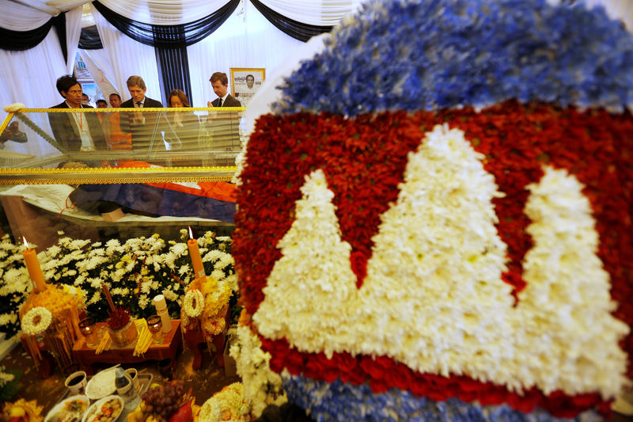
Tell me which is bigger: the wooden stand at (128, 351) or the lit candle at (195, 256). The wooden stand.
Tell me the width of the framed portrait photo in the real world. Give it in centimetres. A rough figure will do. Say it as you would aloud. Forty-four centimetres.
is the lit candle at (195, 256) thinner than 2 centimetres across No.
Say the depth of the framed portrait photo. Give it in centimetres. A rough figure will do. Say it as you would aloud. Four hundred fifty-five centimetres.
